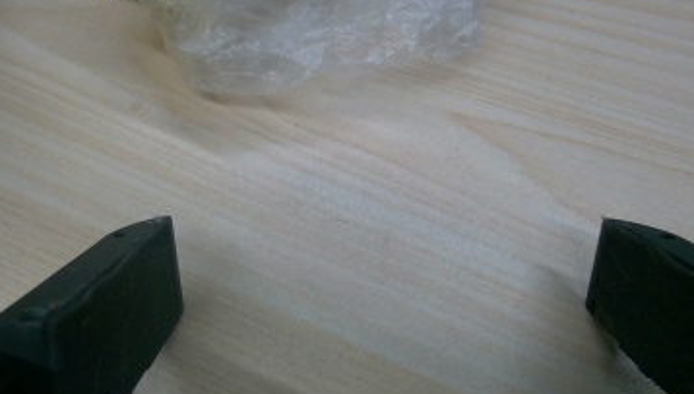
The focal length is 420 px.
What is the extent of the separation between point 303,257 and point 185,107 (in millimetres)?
59

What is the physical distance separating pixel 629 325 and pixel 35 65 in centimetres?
17.1

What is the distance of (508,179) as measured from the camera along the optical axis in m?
0.11

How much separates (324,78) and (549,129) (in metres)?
0.07

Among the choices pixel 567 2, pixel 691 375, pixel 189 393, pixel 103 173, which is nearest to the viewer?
pixel 691 375

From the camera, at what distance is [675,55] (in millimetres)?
134

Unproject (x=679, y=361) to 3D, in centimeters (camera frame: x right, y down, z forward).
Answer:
(5.2, 2.6, 6.5)

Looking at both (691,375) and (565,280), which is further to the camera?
(565,280)

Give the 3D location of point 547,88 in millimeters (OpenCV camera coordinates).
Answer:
(60, -33, 127)

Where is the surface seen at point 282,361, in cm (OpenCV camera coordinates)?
(-1.4, 3.5, 9.0)

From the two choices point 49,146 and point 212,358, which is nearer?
point 212,358

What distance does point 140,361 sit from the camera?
0.226 ft

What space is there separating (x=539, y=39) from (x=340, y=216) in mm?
90

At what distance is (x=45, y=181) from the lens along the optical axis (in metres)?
0.11

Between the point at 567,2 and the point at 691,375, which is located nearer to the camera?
the point at 691,375

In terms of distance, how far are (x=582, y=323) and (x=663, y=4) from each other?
120 millimetres

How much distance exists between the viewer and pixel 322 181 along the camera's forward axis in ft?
0.36

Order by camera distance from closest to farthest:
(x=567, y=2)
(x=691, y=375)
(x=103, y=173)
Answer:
(x=691, y=375) < (x=103, y=173) < (x=567, y=2)

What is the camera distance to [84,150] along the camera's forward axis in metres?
0.12

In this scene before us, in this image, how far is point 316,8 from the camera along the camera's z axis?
0.463 ft

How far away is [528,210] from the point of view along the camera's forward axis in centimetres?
10.7

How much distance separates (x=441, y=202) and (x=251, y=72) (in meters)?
0.07

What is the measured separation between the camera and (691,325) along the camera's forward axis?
6.3cm
